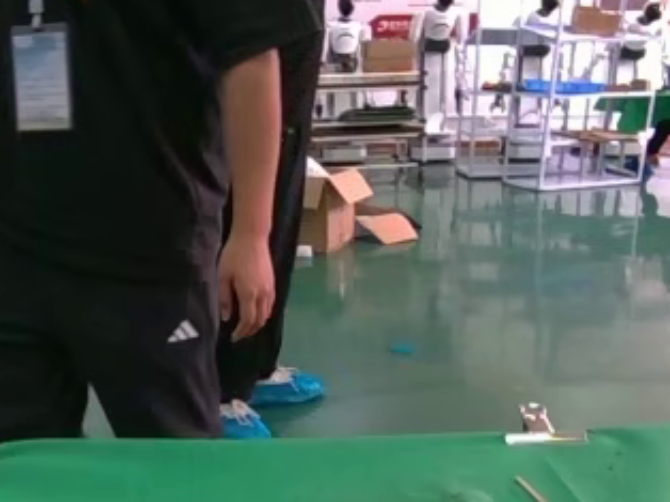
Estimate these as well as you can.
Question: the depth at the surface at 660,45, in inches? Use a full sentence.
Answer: The surface at 660,45 has a depth from the camera of 216.3 in.

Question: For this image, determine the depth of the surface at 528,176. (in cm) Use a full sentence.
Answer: The surface at 528,176 has a depth from the camera of 556.1 cm.

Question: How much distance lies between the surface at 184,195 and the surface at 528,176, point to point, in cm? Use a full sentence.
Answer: The distance from the surface at 184,195 to the surface at 528,176 is 479.8 cm.

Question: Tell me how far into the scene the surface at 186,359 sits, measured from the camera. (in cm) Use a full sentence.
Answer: The surface at 186,359 is at a depth of 102.9 cm.

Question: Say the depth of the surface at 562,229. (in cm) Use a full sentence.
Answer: The estimated depth of the surface at 562,229 from the camera is 458.5 cm.

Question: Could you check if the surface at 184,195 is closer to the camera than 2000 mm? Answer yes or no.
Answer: yes

